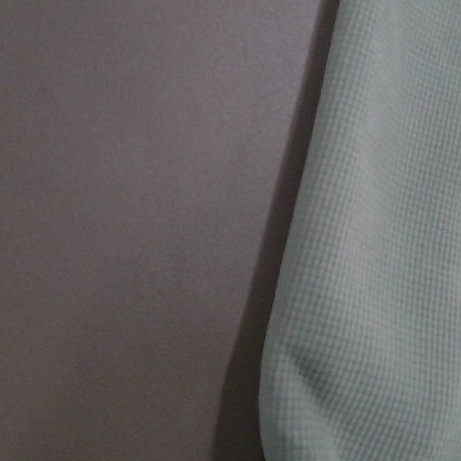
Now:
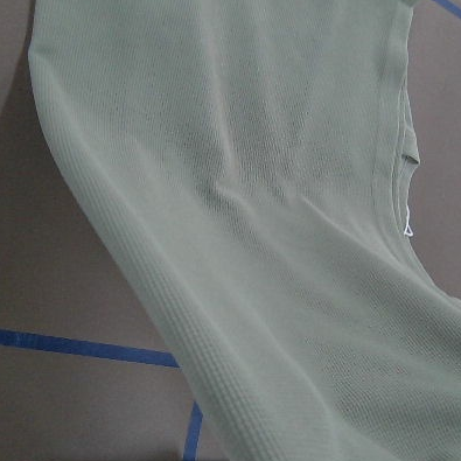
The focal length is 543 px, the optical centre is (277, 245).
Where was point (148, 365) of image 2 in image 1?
out of view
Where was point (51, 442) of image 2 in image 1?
out of view
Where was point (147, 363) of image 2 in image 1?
out of view
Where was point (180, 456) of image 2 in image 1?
out of view
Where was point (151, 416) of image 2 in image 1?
out of view
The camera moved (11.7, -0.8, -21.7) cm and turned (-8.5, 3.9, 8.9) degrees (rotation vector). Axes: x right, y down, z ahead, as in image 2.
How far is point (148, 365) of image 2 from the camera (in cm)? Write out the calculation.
Match in image 1: out of view, so can't triangulate
Depth by eye ~ 39.7 cm
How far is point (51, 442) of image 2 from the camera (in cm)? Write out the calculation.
Match in image 1: out of view, so can't triangulate
Depth by eye ~ 36.3 cm
